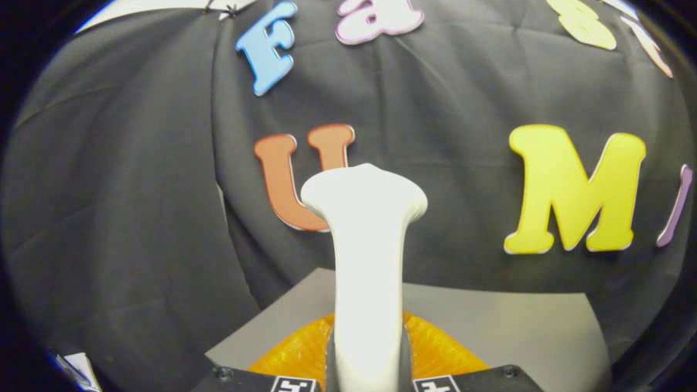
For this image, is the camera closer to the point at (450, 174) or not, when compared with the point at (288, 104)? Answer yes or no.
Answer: Yes.
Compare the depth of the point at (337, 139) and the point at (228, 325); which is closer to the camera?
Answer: The point at (337, 139).
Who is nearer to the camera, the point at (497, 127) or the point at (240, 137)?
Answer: the point at (497, 127)
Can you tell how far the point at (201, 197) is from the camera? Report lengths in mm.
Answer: It's roughly 648 millimetres from the lens.
